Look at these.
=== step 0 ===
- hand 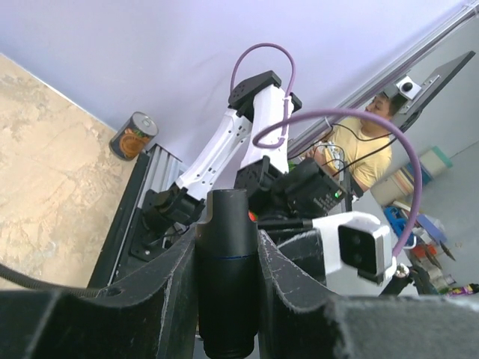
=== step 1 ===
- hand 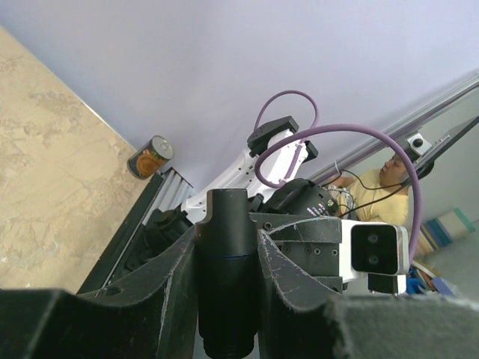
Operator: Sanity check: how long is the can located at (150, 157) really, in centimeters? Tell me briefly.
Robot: I'd say 13.0cm.
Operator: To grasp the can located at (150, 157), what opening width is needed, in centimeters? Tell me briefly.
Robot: Approximately 6.7cm.
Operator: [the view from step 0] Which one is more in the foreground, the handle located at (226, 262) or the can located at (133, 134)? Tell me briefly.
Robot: It's the handle.
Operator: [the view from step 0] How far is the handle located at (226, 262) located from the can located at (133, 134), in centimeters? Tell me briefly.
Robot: Estimated: 66.2cm.
